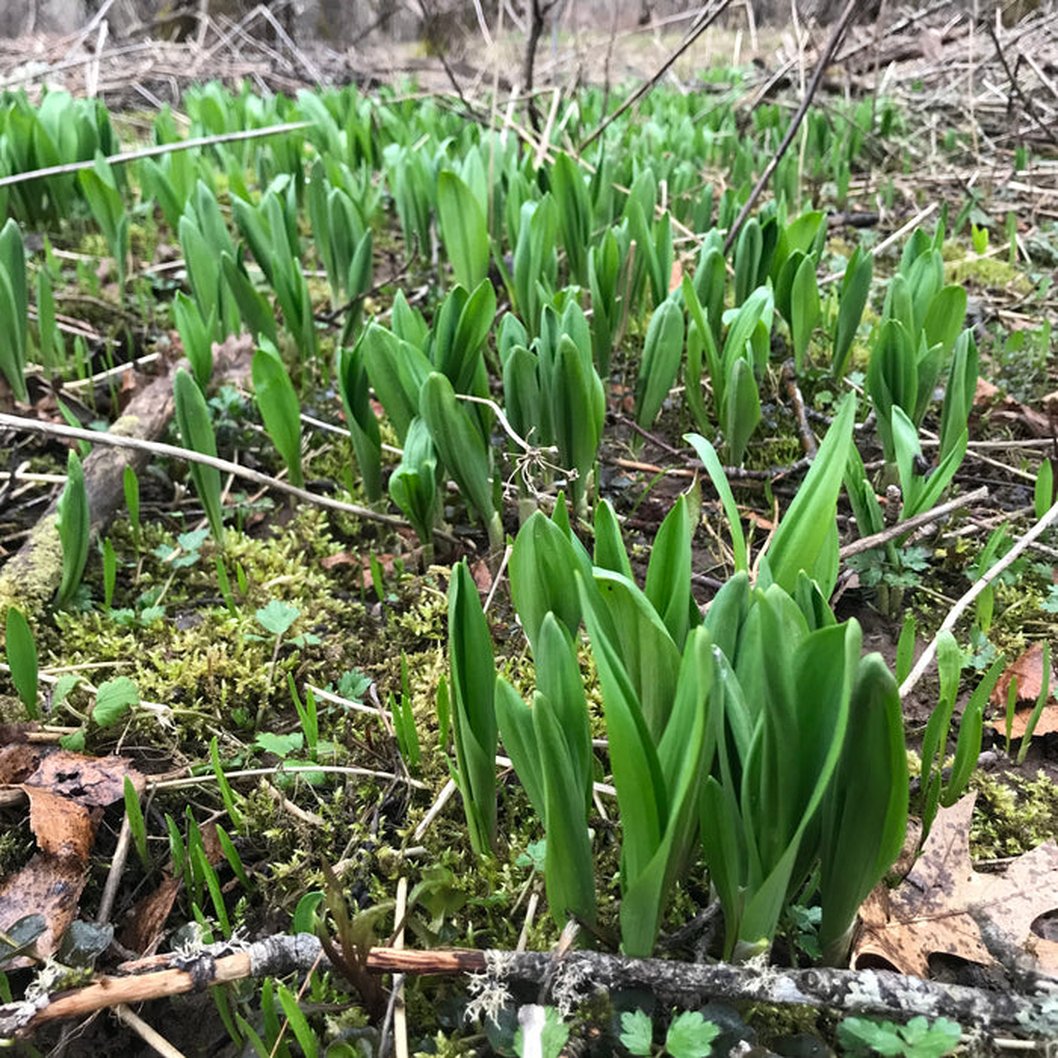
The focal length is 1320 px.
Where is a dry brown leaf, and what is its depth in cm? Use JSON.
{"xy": [85, 777], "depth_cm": 63.8}
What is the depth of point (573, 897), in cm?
51.1
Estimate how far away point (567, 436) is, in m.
0.79
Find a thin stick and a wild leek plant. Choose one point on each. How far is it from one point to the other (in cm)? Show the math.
Thin stick: pixel (575, 963), depth: about 50.4 cm
Wild leek plant: pixel (798, 762), depth: about 47.3 cm
Gap across the image: about 11.4 cm
Depth gap = 50.4 - 47.3 = 3.1 cm
Straight-line distance = sqrt(gap across the image^2 + depth gap^2) = sqrt(11.4^2 + 3.1^2) = 11.8 cm
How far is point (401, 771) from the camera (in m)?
0.64
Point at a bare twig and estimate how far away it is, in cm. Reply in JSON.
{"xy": [912, 523], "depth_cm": 72.7}
